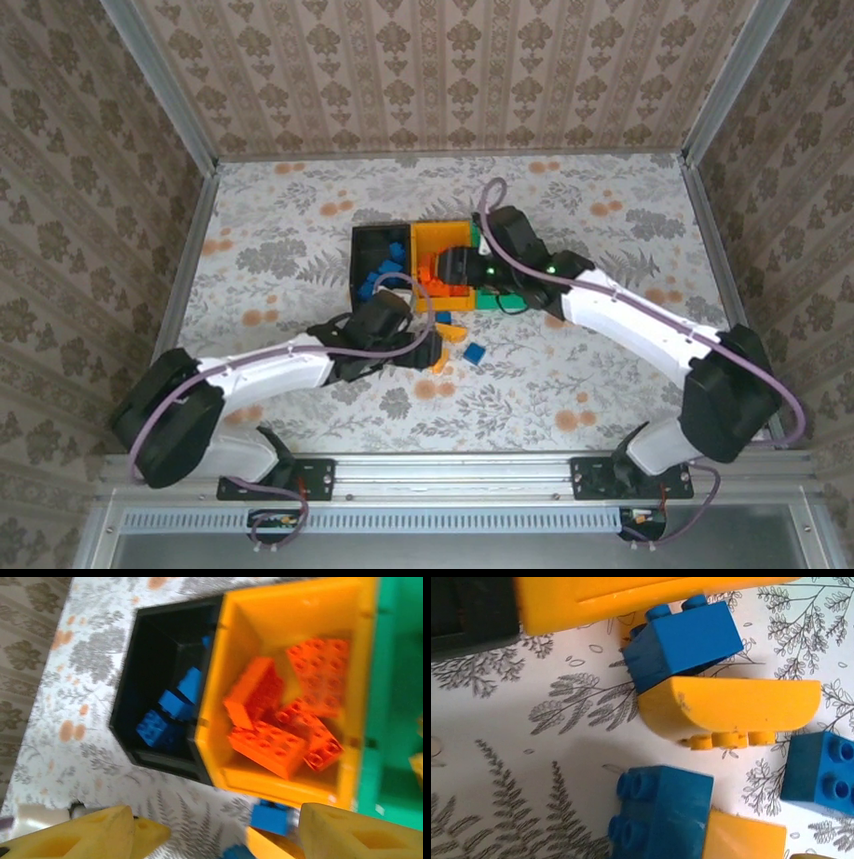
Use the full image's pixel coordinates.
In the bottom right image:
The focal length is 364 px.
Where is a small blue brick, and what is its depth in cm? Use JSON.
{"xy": [832, 774], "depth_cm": 15.0}
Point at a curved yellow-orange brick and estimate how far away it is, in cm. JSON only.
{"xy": [731, 706], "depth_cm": 12.5}
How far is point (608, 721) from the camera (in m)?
0.14
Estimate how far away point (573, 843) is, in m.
0.14
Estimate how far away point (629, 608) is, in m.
0.12
